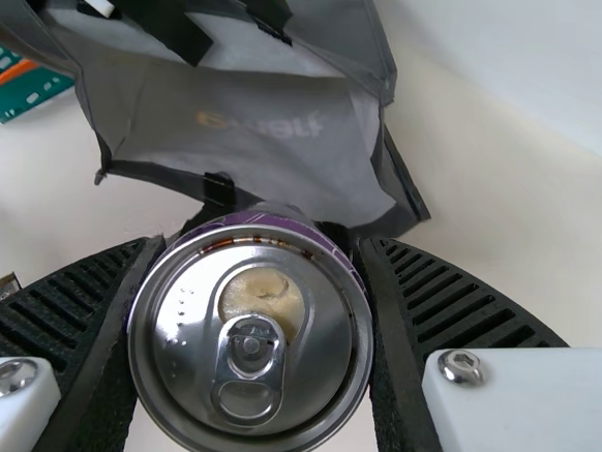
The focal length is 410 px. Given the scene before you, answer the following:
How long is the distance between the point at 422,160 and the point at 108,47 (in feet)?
1.093

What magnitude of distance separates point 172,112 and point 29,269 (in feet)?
0.750

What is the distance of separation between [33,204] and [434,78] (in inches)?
20.23

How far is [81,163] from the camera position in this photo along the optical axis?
48.3cm

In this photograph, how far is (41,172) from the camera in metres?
0.480

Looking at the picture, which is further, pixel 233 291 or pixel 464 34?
pixel 464 34

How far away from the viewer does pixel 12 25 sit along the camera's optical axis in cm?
22.5

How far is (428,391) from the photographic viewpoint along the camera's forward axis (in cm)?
6.5

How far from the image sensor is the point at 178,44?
9.87 inches

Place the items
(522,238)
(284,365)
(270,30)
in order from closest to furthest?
1. (284,365)
2. (270,30)
3. (522,238)

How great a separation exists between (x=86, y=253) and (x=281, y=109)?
0.271m

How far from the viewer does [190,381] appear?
0.090 m

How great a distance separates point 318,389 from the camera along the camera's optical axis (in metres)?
0.093

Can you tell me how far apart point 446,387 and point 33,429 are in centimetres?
6.2

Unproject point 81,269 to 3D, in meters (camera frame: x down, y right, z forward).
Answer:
(0.010, -0.052, 0.094)

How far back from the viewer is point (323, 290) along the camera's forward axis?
3.62 inches

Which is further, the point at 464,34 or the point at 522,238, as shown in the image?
the point at 464,34

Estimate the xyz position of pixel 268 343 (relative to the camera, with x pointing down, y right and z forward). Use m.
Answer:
(0.025, -0.007, 0.088)

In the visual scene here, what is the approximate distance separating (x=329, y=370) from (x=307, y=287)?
2.0cm

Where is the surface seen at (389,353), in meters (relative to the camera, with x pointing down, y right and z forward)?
(0.024, 0.016, 0.076)

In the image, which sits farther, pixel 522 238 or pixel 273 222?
pixel 522 238

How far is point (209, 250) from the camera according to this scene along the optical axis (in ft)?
0.300

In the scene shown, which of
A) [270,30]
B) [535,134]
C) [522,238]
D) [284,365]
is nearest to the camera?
[284,365]
